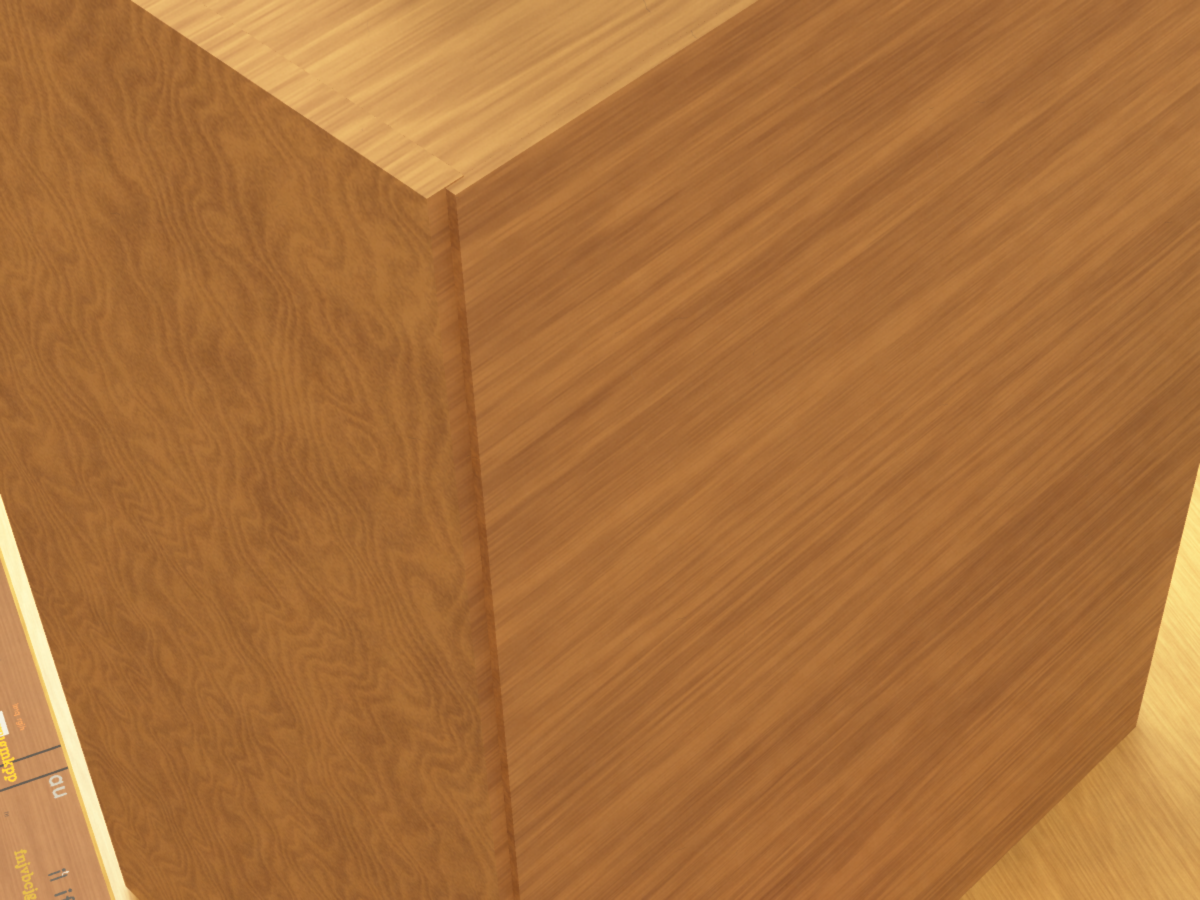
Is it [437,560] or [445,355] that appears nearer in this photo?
[445,355]

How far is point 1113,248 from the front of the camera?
0.85m

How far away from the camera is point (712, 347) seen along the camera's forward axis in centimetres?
67.3

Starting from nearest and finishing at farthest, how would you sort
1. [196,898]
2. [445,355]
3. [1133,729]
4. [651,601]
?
1. [445,355]
2. [651,601]
3. [196,898]
4. [1133,729]

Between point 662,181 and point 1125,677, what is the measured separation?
2.014ft

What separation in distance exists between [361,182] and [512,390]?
0.07 meters

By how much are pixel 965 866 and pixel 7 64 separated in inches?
25.03

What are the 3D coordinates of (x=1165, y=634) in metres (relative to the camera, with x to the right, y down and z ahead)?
(0.305, 0.100, 1.240)

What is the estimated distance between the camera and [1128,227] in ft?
2.79

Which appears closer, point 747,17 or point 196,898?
point 747,17

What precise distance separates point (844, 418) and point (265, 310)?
0.21m

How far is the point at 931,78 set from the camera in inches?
26.95

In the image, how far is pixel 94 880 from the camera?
79.16 inches

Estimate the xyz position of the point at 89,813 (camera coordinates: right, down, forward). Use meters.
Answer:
(-0.262, 0.186, 1.178)

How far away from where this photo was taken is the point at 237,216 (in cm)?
62.7

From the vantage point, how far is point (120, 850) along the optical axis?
111.5 cm

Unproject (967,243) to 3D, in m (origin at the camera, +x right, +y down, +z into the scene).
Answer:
(0.121, -0.068, 0.760)

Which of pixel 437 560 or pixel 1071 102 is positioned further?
pixel 1071 102

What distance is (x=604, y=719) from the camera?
74.7 centimetres

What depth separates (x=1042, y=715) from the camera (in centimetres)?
107.6

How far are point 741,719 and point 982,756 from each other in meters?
0.25

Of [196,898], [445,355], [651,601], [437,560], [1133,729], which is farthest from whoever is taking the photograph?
[1133,729]

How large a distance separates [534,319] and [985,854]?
2.002 ft
